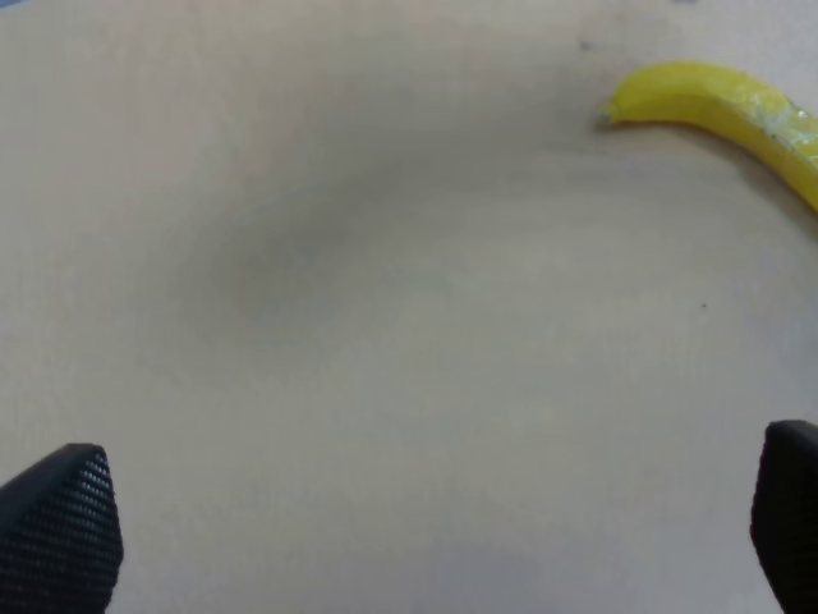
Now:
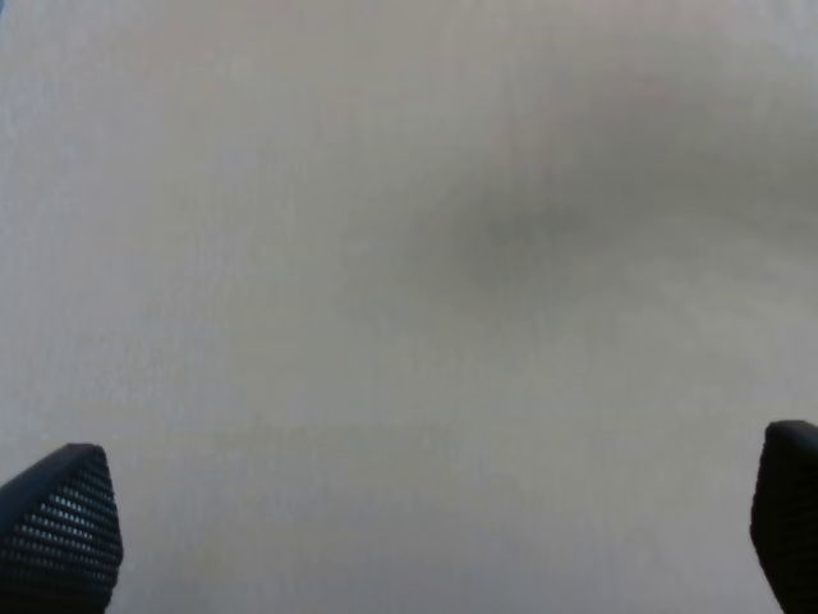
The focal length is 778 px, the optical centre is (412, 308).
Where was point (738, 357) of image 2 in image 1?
[503, 315]
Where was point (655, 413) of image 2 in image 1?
[449, 392]
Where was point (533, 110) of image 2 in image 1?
[251, 147]
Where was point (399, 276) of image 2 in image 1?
[168, 349]
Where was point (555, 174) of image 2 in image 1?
[291, 201]
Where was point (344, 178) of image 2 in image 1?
[78, 269]
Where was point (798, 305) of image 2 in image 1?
[537, 252]
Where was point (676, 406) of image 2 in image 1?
[465, 378]
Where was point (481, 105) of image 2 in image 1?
[198, 156]
